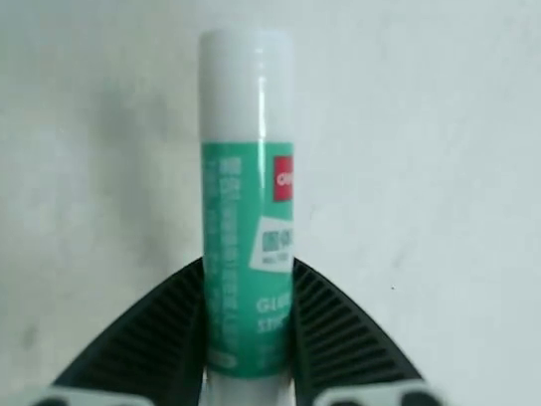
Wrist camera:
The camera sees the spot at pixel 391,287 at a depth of 10 inches.
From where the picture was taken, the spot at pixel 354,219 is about 9 inches away.
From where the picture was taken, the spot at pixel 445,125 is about 9 inches away.
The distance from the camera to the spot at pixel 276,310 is 4 inches.
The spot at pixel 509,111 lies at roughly 9 inches from the camera.
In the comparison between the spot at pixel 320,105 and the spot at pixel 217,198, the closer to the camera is the spot at pixel 217,198.
